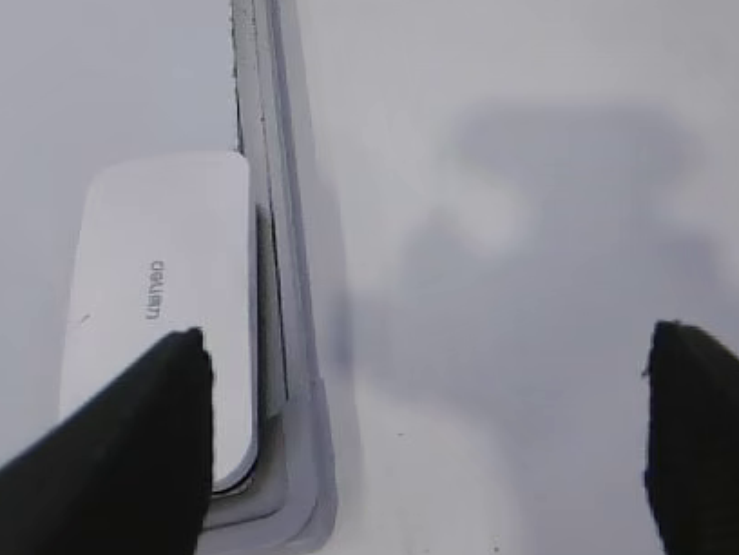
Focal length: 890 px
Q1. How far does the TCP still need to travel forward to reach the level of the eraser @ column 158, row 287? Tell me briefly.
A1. Roughly 0.168 m ahead of the tips.

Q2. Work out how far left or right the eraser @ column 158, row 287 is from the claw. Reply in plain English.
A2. Roughly 0.089 m to the left for the eraser @ column 158, row 287.

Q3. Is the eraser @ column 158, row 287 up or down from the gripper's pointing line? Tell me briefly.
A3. Move the gripper down.

